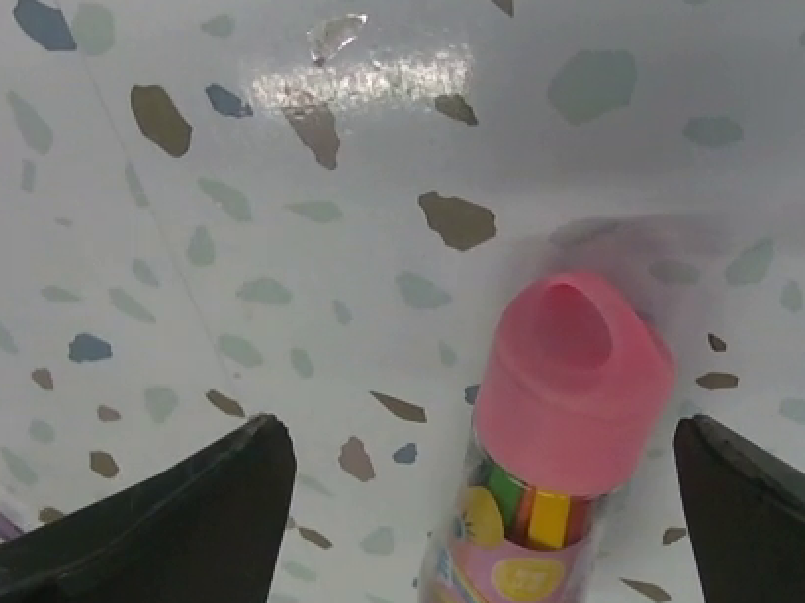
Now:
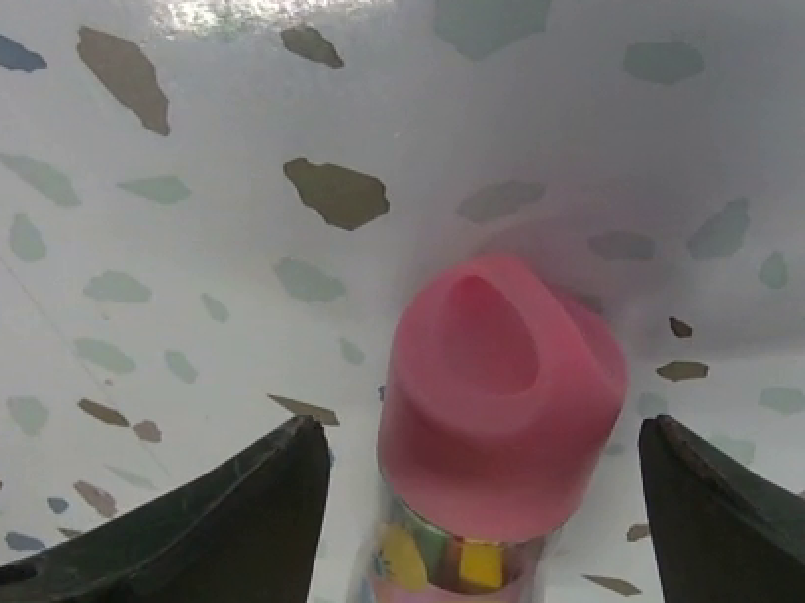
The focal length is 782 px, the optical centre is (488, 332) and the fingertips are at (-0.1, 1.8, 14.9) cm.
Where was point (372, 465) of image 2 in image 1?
[459, 448]
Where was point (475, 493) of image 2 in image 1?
[555, 447]
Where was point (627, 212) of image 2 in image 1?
[680, 245]
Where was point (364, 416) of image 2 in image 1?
[449, 414]
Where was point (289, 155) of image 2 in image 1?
[425, 188]
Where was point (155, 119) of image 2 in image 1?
[326, 157]
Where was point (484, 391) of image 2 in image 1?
[570, 365]
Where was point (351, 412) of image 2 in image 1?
[437, 410]
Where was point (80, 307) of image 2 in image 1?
[229, 307]
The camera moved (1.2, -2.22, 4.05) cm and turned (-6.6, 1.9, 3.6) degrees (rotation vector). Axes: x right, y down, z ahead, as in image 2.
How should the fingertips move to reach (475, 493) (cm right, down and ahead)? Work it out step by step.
Same point in image 1: (555, 447)
Lens distortion: small
Corrected for the turn = (555, 447) rotated by (6.6, -1.9, -3.6) degrees = (533, 352)
Disparity in y = 352 - 493 = -141 px
Pixels from centre = 352 - 332 = 20 px
Depth = (focal length × move down - pixels from centre × move ahead) / disparity = (782 × (-2.22) - 20 × 4.05) / (-141) = (-1736.04 - 81) / (-141) = -1817.04 / (-141) = 12.9 cm
Right of the camera = (x - centre x) × depth / focal length = (475 - 488) × 12.9 / 782 = -0.2 cm
Down from the camera = (y - centre y) × depth / focal length = (493 - 332) × 12.9 / 782 = 2.7 cm
Offset = (right, down, depth) - fingertips = (-0.2, 2.7, 12.9) - (-0.1, 1.8, 14.9) = (-0.1, 0.9, -2.0) cm
Between the fingers? maybe
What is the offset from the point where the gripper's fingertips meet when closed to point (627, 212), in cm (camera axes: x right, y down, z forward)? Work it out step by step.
Same point in image 1: (680, 245)
Lens distortion: small
Corrected for the turn = (680, 245) rotated by (6.6, -1.9, -3.6) degrees = (648, 142)
Disparity in y = 142 - 212 = -70 px
Pixels from centre = 142 - 332 = -190 px
Depth = (focal length × move down - pixels from centre × move ahead) / disparity = (782 × (-2.22) - (-190) × 4.05) / (-70) = (-1736.04 - (-769.5)) / (-70) = -966.54 / (-70) = 13.8 cm
Right of the camera = (x - centre x) × depth / focal length = (627 - 488) × 13.8 / 782 = 2.5 cm
Down from the camera = (y - centre y) × depth / focal length = (212 - 332) × 13.8 / 782 = -2.1 cm
Offset = (right, down, depth) - fingertips = (2.5, -2.1, 13.8) - (-0.1, 1.8, 14.9) = (2.6, -3.9, -1.1) cm
Between the fingers? no
